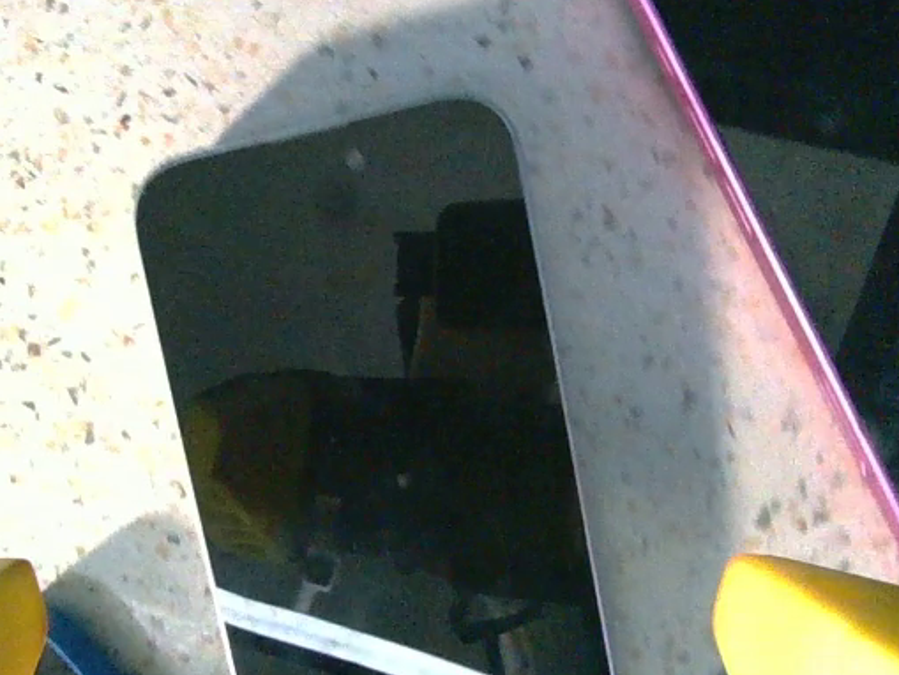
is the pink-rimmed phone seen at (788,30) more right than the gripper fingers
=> yes
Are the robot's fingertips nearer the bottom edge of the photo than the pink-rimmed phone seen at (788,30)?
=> Yes.
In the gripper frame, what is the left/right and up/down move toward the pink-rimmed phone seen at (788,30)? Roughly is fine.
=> You'd move 7 cm right and 7 cm up.
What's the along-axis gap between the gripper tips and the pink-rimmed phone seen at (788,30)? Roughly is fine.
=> Around 5 cm to go.
